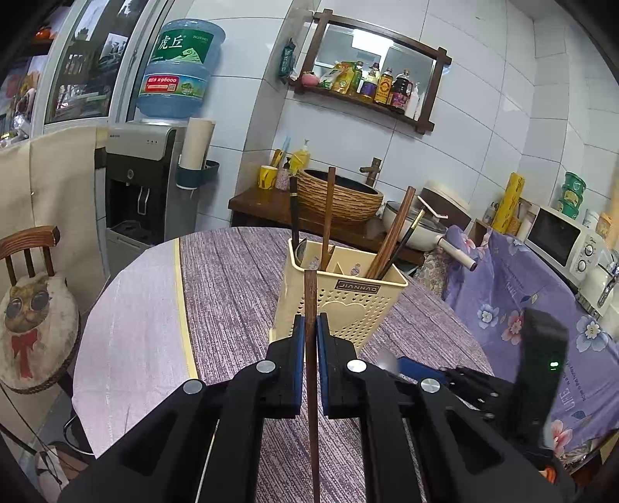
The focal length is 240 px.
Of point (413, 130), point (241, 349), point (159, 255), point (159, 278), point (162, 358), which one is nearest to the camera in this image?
point (162, 358)

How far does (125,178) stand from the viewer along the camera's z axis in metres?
0.59

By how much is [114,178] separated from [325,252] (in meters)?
0.83

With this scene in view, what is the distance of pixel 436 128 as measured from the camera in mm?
1013

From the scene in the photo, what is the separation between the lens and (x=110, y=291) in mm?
286

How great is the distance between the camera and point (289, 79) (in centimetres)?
79.0

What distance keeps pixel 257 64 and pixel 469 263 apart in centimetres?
106.0

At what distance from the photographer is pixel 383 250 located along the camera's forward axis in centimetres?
31.1

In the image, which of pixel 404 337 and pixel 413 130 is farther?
pixel 413 130

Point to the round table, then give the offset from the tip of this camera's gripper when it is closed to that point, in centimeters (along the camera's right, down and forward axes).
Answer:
[128, 341], offset (-24.4, 7.4, 10.5)

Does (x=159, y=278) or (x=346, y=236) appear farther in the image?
(x=346, y=236)

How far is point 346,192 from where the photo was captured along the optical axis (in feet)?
2.68

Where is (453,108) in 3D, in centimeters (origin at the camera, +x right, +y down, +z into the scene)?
(79.7, -84.3, 93.6)

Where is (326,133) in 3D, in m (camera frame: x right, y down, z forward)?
(0.082, -0.653, 1.104)

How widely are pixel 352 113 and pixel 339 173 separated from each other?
0.34 m

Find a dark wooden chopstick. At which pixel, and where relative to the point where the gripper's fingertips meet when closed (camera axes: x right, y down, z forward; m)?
(310, 310), offset (0.000, -0.009, -0.010)

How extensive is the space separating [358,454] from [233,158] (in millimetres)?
944

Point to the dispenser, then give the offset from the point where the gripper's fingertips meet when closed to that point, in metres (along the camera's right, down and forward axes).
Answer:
(135, 182), offset (-0.582, -0.293, 0.473)

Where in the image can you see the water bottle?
(180,70)

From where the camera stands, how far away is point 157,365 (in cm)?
22.9

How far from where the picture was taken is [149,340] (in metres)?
0.25
